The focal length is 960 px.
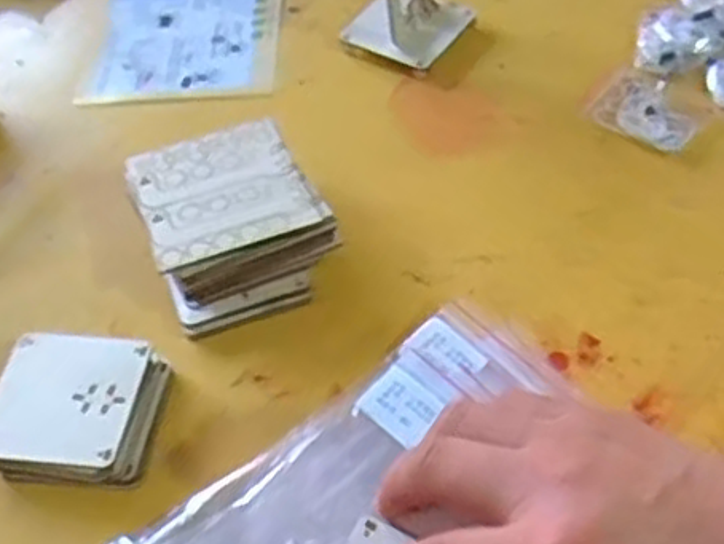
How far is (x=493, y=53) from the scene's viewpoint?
678 millimetres

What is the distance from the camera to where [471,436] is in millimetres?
339

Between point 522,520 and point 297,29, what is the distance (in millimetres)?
492

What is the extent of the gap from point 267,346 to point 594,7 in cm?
37.4

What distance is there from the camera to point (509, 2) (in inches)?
28.24

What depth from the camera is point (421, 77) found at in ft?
2.163

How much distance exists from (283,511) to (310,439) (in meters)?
0.040

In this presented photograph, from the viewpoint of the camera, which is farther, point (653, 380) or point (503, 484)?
point (653, 380)

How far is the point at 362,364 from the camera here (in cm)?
51.1

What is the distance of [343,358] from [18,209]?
24.6 cm

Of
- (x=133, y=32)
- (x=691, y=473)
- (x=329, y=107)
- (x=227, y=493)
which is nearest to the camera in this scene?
(x=691, y=473)

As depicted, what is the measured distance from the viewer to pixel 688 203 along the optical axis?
559 millimetres

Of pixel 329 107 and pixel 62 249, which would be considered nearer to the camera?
pixel 62 249

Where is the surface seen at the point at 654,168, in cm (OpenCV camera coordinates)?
(17.8, -6.3, 57.8)

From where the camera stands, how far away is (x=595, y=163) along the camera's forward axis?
586 mm

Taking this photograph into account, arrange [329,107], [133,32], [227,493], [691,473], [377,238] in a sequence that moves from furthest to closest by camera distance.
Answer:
[133,32] > [329,107] > [377,238] > [227,493] > [691,473]

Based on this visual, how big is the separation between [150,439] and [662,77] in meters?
0.399

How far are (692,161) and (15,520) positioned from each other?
430 mm

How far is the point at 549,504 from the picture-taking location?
11.84 inches

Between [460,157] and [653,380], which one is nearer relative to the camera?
[653,380]

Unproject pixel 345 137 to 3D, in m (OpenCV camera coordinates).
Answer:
(-0.011, -0.087, 0.629)

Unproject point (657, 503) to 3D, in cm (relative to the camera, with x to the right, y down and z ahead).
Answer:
(9.5, 7.5, 30.3)

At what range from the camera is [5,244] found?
60.0 centimetres
